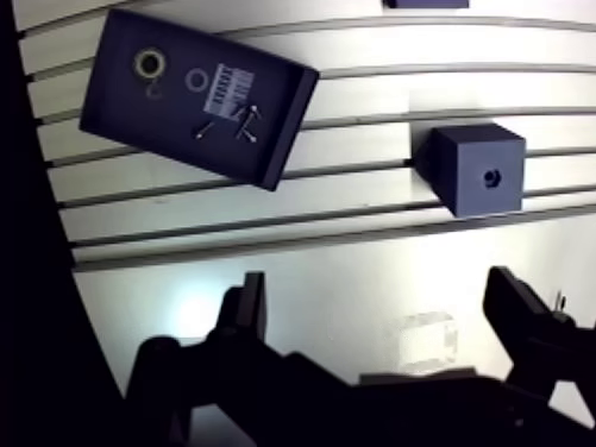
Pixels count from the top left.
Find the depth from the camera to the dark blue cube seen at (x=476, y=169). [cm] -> The depth is 40.4 centimetres.
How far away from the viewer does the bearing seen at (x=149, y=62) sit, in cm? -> Close to 40.9 centimetres.
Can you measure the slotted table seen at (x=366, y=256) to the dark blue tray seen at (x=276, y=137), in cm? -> ~16.8 centimetres
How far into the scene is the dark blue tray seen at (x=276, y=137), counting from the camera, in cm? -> It's about 44.0 centimetres away.
